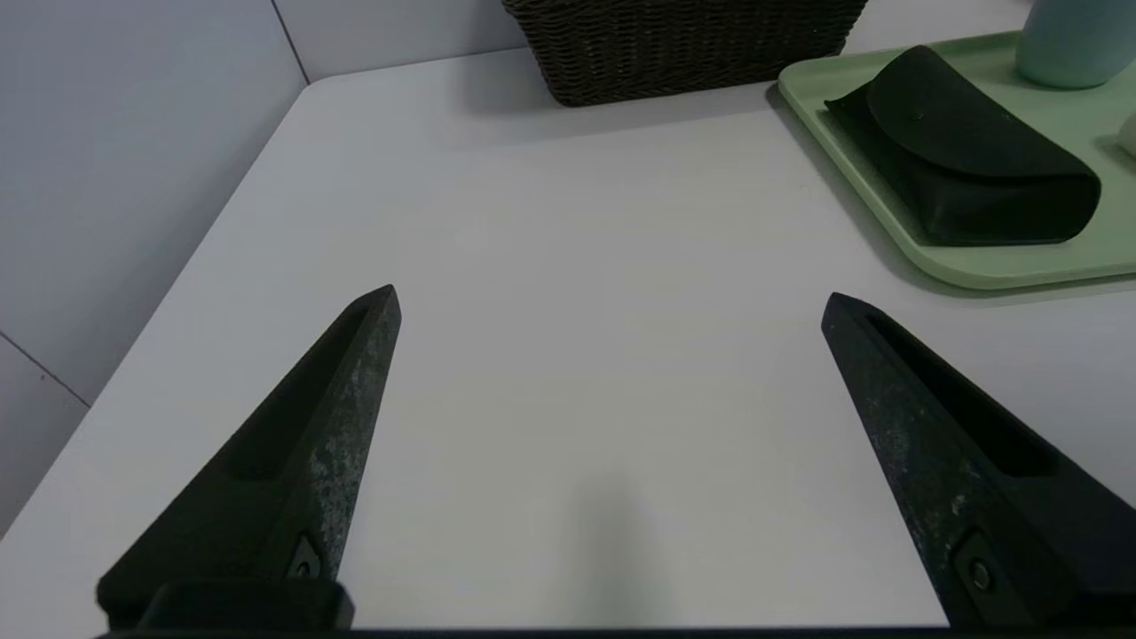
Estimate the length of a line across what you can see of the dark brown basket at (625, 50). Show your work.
True span ≈ 23.7 cm
Edges: (534, 53), (835, 53)
Apparent span = 835 − 534 = 301 px
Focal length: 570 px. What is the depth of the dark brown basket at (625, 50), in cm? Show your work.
Distance from the camera = focal length × true span ÷ apparent span = 570 × 23.7 ÷ 301 = 44.9 cm
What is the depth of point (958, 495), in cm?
8.1
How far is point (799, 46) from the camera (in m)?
0.435
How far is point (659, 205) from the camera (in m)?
0.353
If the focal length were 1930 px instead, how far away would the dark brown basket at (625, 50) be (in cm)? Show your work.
Distance from the camera = focal length × true span ÷ apparent span = 1930 × 23.7 ÷ 301 = 152.0 cm
